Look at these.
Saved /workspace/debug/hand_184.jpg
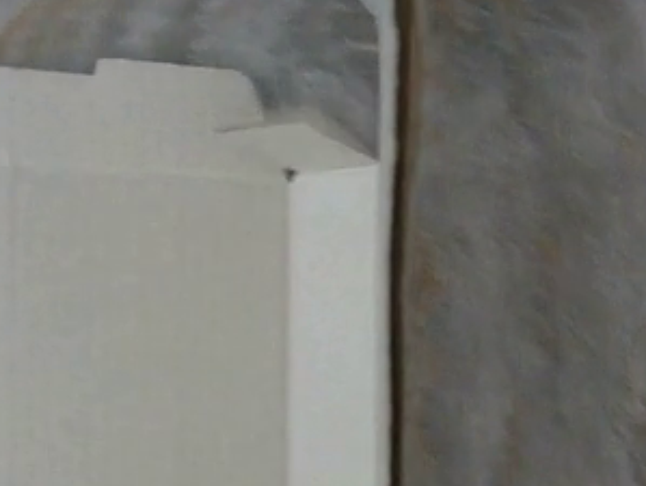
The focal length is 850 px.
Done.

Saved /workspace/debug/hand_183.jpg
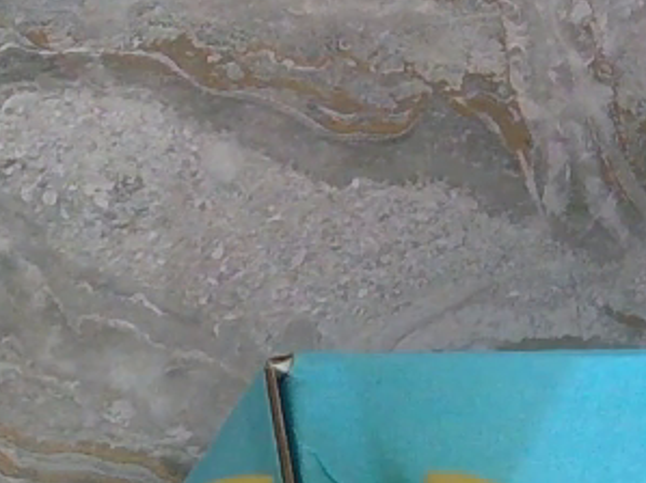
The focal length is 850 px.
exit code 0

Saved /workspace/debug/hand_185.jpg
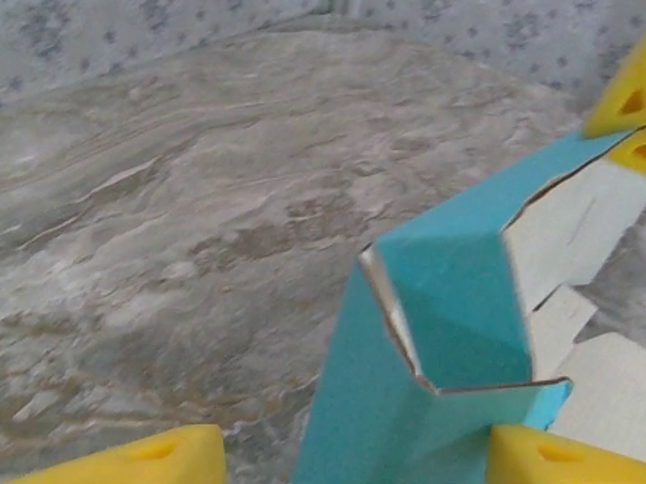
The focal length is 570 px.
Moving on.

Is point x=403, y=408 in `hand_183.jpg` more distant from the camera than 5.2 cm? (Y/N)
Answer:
Y.
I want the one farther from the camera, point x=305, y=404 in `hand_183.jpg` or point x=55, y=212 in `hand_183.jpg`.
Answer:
point x=55, y=212 in `hand_183.jpg`
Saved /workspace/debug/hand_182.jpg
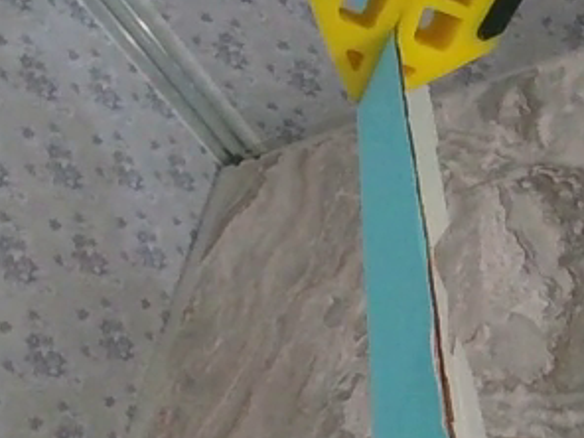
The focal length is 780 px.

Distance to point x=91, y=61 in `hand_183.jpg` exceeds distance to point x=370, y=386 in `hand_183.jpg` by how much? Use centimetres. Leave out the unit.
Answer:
13.1
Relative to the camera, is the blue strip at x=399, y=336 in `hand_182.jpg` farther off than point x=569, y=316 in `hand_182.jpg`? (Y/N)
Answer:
N.
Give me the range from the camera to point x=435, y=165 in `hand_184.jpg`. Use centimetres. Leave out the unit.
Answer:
23.1
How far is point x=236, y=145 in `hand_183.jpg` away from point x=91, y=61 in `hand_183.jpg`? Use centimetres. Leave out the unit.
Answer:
4.6
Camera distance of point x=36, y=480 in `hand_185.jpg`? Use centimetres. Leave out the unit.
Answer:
7.2
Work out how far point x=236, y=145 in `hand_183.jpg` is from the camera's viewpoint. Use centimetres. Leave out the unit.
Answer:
24.2
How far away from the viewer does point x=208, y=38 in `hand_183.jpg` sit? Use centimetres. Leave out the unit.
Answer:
24.9
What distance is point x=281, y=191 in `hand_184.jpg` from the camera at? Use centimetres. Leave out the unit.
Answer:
21.0
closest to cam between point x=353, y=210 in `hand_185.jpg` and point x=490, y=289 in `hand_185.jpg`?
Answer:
point x=490, y=289 in `hand_185.jpg`
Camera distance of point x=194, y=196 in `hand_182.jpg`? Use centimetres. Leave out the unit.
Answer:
91.7
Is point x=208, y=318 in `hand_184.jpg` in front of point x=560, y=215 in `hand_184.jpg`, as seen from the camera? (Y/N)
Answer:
Y.
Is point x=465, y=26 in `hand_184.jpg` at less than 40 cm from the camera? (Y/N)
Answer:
Y.
